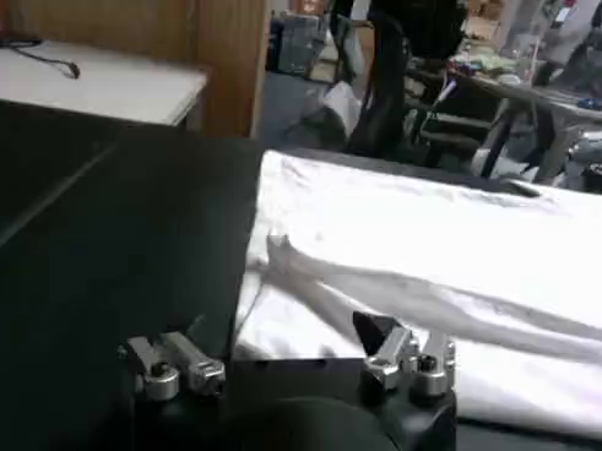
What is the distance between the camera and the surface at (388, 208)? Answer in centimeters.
Looks like 43 cm.
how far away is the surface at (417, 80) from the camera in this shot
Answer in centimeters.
It's about 252 cm away.
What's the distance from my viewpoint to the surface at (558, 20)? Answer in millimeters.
Roughly 2696 mm.
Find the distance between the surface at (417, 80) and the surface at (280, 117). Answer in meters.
They're about 1.80 m apart.
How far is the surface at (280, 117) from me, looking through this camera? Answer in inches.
The surface at (280, 117) sits about 160 in away.
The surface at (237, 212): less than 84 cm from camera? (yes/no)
yes
